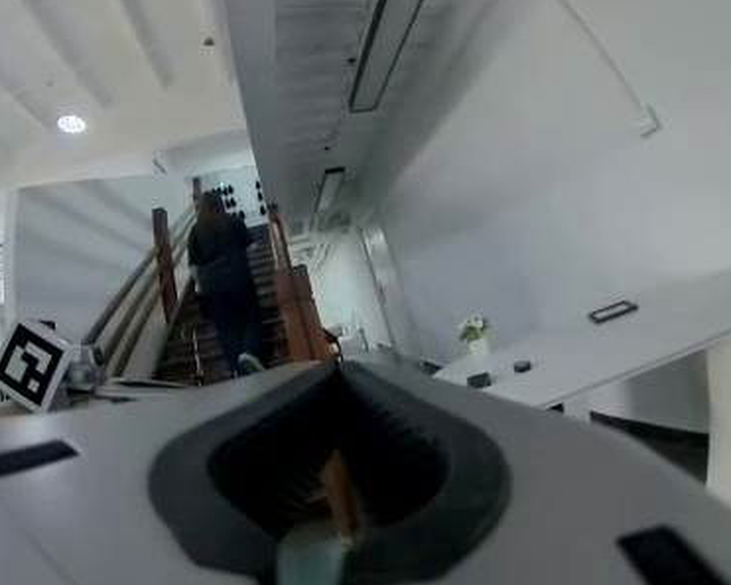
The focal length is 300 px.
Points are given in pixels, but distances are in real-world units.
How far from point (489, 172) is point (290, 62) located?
4.749 feet

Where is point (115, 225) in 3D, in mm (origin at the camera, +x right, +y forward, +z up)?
(-2168, 2043, 460)

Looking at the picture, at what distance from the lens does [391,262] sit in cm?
358.4

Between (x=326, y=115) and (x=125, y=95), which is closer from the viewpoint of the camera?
(x=326, y=115)

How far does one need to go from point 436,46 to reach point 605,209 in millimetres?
1499

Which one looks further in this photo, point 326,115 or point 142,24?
point 142,24

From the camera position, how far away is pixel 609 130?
2.922ft

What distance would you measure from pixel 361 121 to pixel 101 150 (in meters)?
5.511

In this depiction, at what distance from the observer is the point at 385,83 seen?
4.757 ft

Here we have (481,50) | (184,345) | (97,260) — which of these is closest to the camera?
(481,50)

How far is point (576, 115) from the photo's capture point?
987mm

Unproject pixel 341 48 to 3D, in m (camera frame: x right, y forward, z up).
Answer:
(-0.132, 1.451, 1.520)

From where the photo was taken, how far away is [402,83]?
77.75 inches

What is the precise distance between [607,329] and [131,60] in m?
6.898

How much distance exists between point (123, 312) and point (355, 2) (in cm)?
276.2

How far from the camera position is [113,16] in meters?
2.341

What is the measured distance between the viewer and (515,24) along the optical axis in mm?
989

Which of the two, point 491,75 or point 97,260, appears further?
point 97,260

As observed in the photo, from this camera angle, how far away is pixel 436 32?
1.458 metres

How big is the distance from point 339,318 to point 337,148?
11.291 ft

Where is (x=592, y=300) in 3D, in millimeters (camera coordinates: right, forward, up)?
(1085, 1286, -91)

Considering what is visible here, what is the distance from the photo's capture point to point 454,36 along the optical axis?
135.8 cm

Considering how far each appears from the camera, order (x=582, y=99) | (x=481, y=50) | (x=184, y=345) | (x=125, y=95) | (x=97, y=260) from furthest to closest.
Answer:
1. (x=125, y=95)
2. (x=184, y=345)
3. (x=97, y=260)
4. (x=481, y=50)
5. (x=582, y=99)
